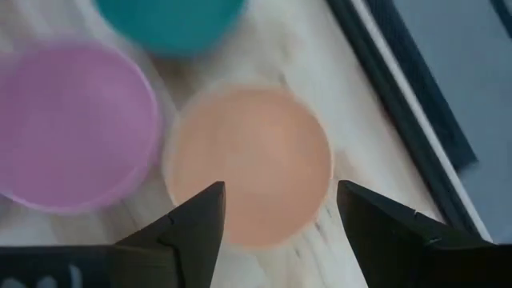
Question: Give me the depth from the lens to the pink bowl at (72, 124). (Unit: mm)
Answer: Estimated at 279 millimetres.

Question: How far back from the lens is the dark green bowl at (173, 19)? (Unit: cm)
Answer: Roughly 30.6 centimetres.

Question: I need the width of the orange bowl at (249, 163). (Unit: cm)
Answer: 14.3 centimetres or so.

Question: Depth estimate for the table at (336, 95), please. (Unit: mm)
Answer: It's roughly 324 millimetres from the lens.

